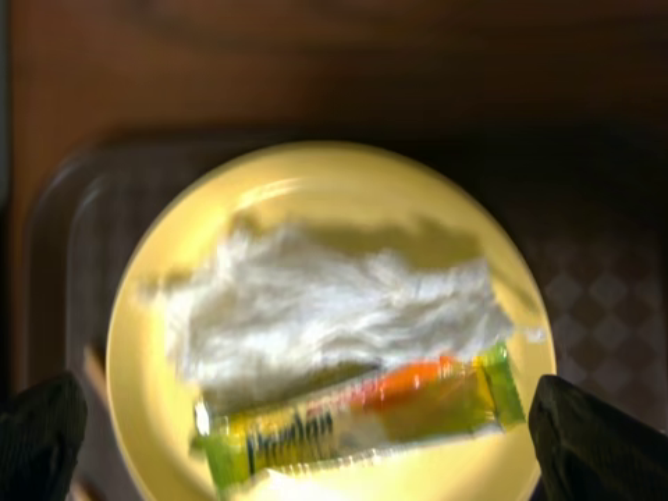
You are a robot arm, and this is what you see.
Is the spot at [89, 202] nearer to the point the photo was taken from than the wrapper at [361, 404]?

No.

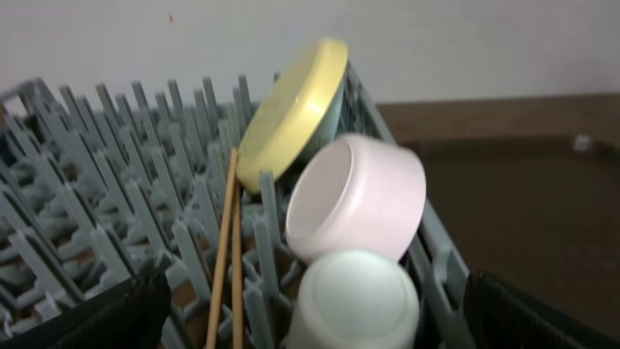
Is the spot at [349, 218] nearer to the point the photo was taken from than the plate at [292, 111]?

Yes.

